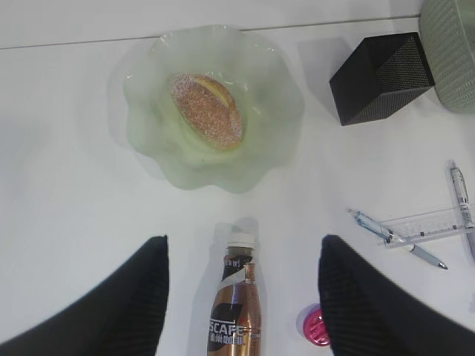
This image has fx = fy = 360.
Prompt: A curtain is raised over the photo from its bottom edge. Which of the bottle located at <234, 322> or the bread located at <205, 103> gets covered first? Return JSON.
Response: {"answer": "the bottle"}

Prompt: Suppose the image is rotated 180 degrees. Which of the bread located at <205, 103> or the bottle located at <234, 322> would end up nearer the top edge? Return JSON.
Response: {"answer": "the bottle"}

